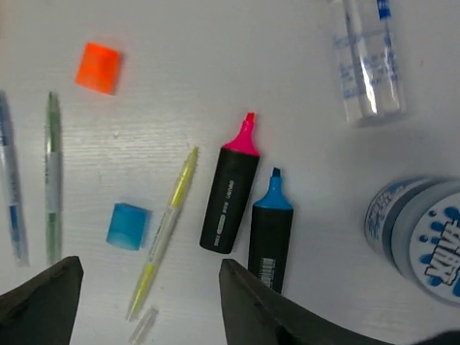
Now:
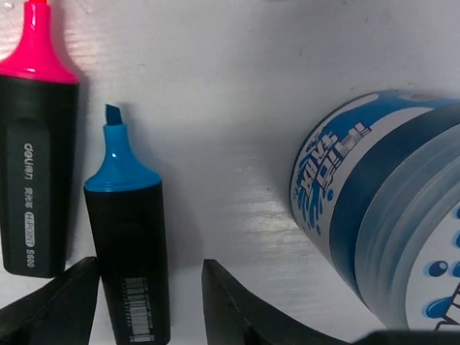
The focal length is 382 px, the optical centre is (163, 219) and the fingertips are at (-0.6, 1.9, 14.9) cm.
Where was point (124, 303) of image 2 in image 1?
[259, 272]
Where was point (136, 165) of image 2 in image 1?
[282, 198]
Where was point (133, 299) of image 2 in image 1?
[264, 272]
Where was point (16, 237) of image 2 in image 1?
[212, 228]
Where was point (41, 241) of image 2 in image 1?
[225, 231]
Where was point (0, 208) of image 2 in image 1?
[207, 212]
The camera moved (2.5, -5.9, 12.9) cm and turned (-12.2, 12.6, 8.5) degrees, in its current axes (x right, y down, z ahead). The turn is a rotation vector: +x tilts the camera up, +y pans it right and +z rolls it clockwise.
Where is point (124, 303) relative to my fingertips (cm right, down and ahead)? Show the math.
Match in image 1: (259, 272)
Lens distortion: small
Without the rotation = (259, 272) rotated by (12.2, -12.6, -8.5) degrees = (173, 182)
Disparity in y = 182 - 303 = -121 px
Pixels from centre = 182 - 219 = -37 px
Depth = (focal length * move down - pixels from centre * move ahead) / disparity = (382 * (-5.9) - (-37) * 12.9) / (-121) = (-2253.8 - (-477.3)) / (-121) = -1776.5 / (-121) = 14.7 cm
Right of the camera = (x - centre x) * depth / focal length = (124 - 163) * 14.7 / 382 = -1.5 cm
Down from the camera = (y - centre y) * depth / focal length = (303 - 219) * 14.7 / 382 = 3.2 cm
From the fingertips = (right, down, depth) - fingertips = (-1.5, 3.2, 14.7) - (-0.6, 1.9, 14.9) = (-0.9, 1.3, -0.2) cm
Between the fingers? yes
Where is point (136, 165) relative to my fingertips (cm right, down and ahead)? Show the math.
Match in image 1: (282, 198)
Lens distortion: small
Without the rotation = (282, 198) rotated by (12.2, -12.6, -8.5) degrees = (187, 105)
Disparity in y = 105 - 165 = -60 px
Pixels from centre = 105 - 219 = -114 px
Depth = (focal length * move down - pixels from centre * move ahead) / disparity = (382 * (-5.9) - (-114) * 12.9) / (-60) = (-2253.8 - (-1470.6)) / (-60) = -783.2 / (-60) = 13.1 cm
Right of the camera = (x - centre x) * depth / focal length = (136 - 163) * 13.1 / 382 = -0.9 cm
Down from the camera = (y - centre y) * depth / focal length = (165 - 219) * 13.1 / 382 = -1.9 cm
From the fingertips = (right, down, depth) - fingertips = (-0.9, -1.9, 13.1) - (-0.6, 1.9, 14.9) = (-0.3, -3.8, -1.8) cm
Between the fingers? no
